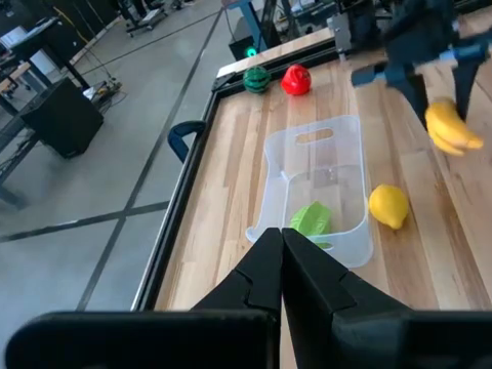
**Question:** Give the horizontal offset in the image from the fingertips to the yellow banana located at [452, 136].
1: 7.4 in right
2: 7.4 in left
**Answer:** 1

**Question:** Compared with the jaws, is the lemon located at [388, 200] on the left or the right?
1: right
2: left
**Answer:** 1

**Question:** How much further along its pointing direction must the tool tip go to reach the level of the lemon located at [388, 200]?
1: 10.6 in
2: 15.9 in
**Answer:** 1

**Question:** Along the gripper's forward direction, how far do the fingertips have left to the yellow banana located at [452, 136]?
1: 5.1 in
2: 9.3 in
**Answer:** 2

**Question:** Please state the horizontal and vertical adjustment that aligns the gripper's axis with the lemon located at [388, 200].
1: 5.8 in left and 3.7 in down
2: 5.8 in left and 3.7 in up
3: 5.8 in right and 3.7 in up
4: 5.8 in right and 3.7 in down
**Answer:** 4

